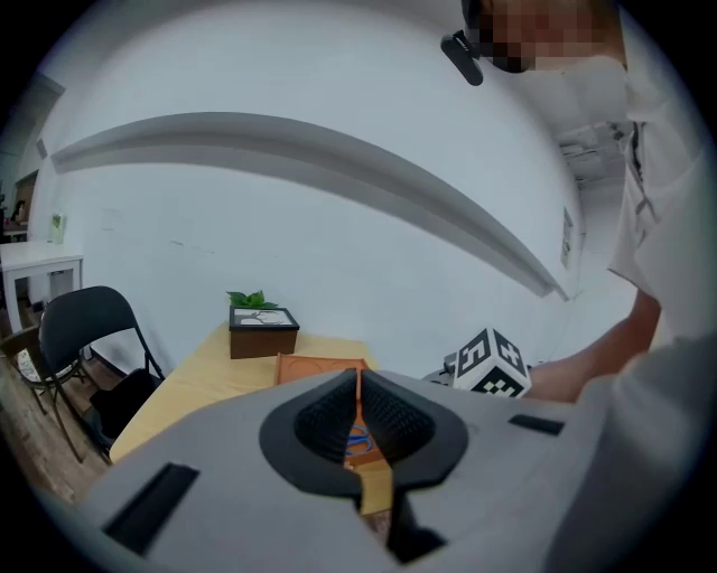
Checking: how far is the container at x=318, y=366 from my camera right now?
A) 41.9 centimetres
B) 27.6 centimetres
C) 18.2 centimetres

A

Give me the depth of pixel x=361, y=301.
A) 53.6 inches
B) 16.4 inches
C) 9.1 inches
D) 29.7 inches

D

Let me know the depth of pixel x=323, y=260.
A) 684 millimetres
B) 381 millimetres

A

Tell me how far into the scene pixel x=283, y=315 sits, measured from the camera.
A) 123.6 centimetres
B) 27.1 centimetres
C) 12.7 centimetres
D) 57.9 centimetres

D

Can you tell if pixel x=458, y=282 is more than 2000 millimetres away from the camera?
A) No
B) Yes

A

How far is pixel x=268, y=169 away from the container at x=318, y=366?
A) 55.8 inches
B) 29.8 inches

B

